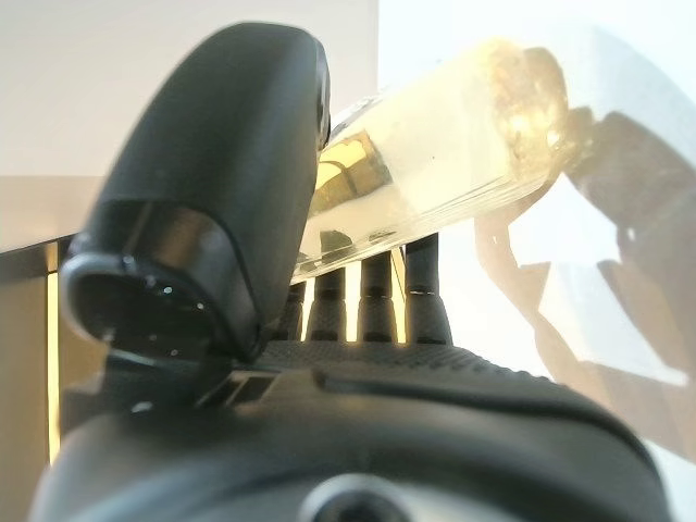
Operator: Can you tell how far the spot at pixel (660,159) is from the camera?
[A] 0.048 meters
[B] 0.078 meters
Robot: B
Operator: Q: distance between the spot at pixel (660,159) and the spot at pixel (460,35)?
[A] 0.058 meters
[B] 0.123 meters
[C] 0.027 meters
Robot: B
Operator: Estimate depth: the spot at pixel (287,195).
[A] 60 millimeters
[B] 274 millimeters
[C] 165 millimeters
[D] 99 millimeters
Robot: A
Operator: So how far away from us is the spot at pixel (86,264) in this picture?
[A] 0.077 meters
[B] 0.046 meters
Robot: B
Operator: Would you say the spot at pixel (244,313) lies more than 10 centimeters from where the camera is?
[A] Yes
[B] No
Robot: B
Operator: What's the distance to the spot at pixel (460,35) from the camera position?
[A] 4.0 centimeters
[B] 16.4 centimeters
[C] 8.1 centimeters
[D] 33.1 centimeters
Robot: B
